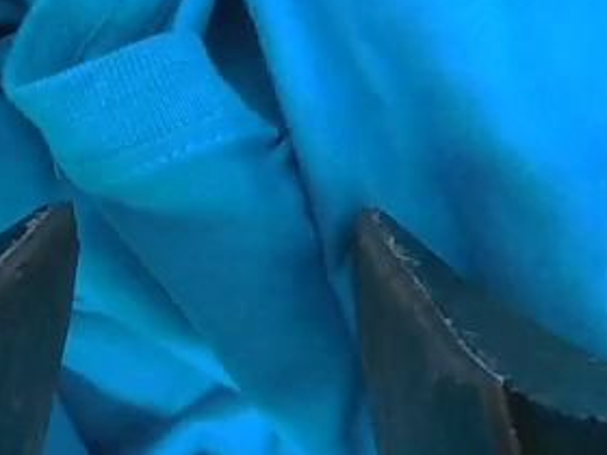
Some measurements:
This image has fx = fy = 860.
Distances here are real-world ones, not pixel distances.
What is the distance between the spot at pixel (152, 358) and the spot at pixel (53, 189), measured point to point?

5.4 cm

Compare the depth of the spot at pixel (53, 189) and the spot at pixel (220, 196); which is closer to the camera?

the spot at pixel (220, 196)

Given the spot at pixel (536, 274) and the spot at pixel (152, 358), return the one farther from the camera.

the spot at pixel (152, 358)

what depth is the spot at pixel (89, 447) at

20.2 cm

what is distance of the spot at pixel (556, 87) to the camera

13.5 cm

